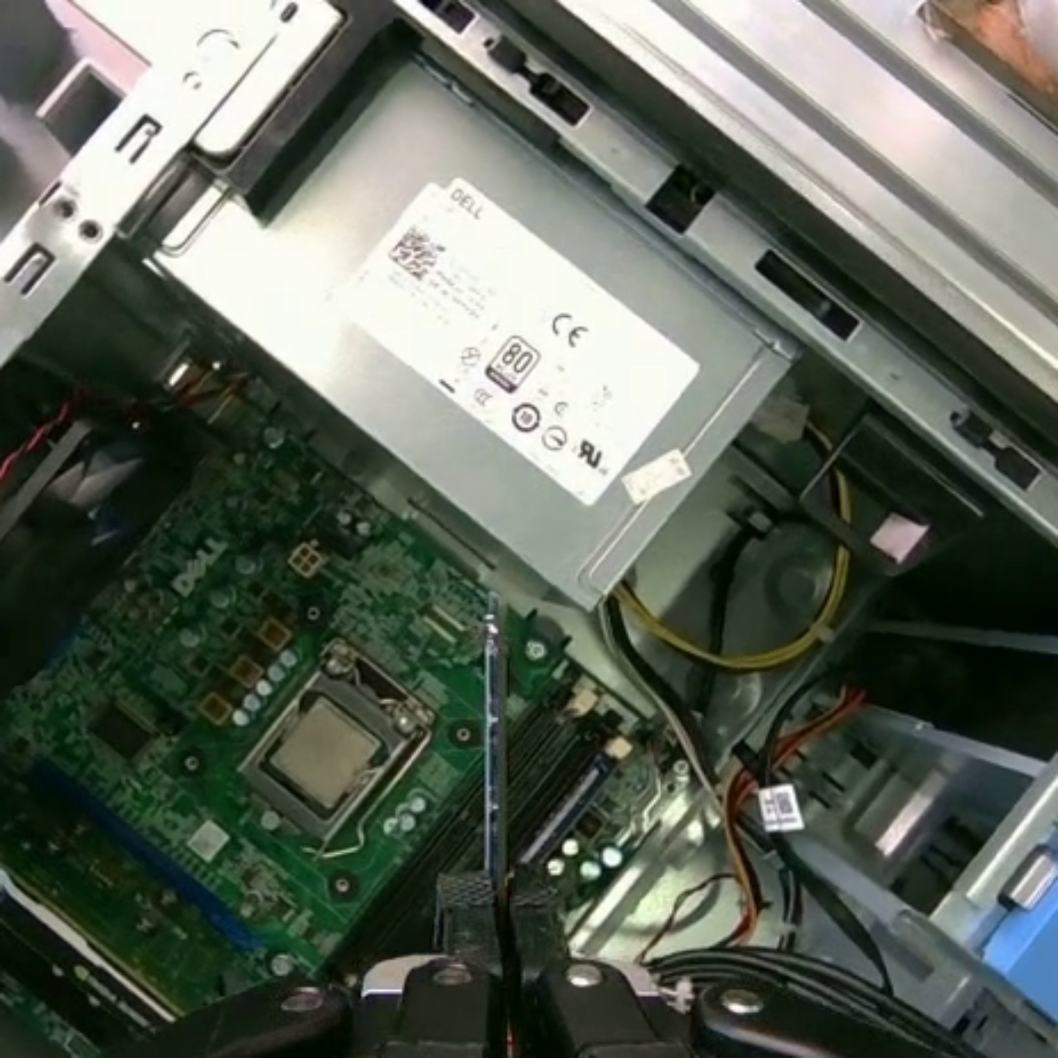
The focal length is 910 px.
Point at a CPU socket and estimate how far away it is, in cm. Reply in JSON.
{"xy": [353, 725], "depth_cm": 34.4}
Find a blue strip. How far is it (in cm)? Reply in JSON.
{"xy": [44, 775], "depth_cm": 34.4}
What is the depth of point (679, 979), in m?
0.285
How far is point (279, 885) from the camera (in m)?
0.350
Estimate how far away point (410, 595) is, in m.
0.353
